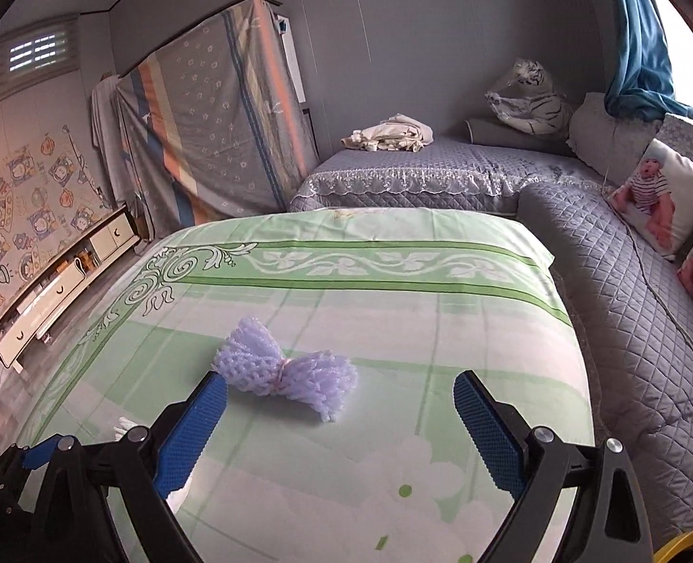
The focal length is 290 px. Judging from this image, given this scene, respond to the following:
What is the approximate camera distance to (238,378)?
217mm

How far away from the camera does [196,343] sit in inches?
11.52

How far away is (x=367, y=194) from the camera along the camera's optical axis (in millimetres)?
1178

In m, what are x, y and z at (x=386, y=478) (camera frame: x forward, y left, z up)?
(0.156, -0.027, -0.127)

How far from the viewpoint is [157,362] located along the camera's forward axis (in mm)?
275

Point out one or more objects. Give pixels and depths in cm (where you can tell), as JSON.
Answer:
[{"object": "grey sofa", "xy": [626, 315]}, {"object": "purple net", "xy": [285, 367]}, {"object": "green sheet", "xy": [390, 315], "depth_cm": 28.0}]

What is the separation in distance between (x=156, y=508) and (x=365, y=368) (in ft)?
0.68

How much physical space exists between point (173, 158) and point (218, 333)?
2142mm

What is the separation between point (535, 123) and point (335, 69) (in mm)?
1380

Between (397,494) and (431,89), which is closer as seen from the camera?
(397,494)

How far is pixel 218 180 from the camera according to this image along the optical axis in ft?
6.01

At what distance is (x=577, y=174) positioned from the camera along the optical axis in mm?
962

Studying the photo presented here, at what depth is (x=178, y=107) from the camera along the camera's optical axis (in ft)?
5.04

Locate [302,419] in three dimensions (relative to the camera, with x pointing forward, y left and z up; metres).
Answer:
(0.205, 0.033, -0.106)

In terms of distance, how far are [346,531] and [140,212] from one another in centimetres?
295.8

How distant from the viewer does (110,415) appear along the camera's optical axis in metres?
0.22

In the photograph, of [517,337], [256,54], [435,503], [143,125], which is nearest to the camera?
[435,503]

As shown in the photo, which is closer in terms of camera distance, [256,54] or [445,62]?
[256,54]
